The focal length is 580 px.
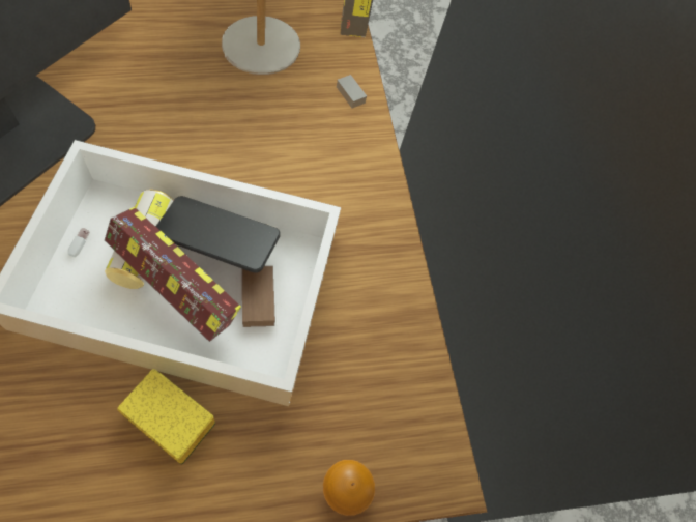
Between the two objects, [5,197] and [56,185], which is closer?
[56,185]

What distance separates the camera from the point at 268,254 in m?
0.75

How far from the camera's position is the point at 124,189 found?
835 millimetres

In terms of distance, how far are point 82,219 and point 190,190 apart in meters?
0.16

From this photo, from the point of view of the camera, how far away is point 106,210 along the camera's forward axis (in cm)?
81.5

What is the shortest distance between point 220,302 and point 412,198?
3.061ft

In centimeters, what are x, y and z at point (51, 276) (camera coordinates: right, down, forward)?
(-40.3, 2.0, 76.0)

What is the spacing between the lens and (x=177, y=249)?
715 mm

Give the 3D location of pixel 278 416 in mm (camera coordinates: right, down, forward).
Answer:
(-88, 196, 722)

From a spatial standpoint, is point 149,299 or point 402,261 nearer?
point 149,299

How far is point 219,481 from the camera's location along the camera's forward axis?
0.68m

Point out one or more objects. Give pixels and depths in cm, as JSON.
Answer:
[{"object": "block", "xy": [351, 91], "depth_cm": 95.9}, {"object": "plug", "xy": [78, 242], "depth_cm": 77.4}, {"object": "phone", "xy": [219, 233], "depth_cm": 76.2}, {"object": "sponge", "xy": [167, 415], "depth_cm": 66.6}]

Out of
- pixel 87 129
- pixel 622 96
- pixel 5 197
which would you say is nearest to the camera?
pixel 622 96

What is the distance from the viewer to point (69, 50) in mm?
839

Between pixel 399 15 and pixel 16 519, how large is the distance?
2.17m

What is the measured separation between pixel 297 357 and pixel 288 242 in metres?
0.21

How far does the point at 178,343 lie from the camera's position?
743 mm

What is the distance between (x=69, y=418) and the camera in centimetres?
68.5
